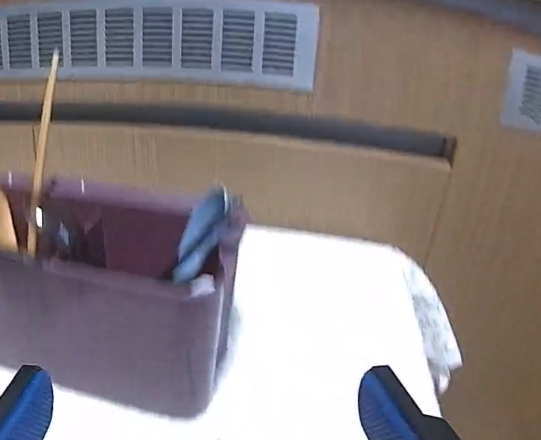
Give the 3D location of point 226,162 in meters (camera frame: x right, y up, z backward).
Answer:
(-0.043, 0.058, -0.449)

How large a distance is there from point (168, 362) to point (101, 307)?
47mm

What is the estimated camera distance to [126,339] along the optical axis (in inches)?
8.79

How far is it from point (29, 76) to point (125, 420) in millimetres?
357

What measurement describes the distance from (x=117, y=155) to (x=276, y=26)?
207 millimetres

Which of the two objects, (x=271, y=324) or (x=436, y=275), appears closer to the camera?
(x=271, y=324)

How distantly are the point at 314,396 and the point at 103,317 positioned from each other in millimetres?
148

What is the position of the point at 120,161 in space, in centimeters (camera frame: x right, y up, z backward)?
(-15.5, 6.3, -45.3)

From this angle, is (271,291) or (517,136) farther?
(517,136)

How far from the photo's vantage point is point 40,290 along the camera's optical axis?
215 millimetres

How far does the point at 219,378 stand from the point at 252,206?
0.217 meters

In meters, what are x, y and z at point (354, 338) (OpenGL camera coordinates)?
(0.066, -0.089, -0.337)

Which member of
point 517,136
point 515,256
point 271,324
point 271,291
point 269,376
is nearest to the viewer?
point 269,376

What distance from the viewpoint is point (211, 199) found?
256 mm

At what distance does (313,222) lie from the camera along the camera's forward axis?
1.552 ft

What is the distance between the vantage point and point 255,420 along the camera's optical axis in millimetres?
260

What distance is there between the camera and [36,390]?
0.094 metres

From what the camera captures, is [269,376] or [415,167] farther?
[415,167]

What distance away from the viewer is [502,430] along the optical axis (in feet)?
2.064

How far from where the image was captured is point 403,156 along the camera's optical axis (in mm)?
438

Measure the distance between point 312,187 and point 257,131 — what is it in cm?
7.8

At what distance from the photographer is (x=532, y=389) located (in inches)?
22.84

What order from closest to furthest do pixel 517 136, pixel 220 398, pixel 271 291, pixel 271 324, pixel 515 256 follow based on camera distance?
pixel 220 398
pixel 271 324
pixel 271 291
pixel 517 136
pixel 515 256
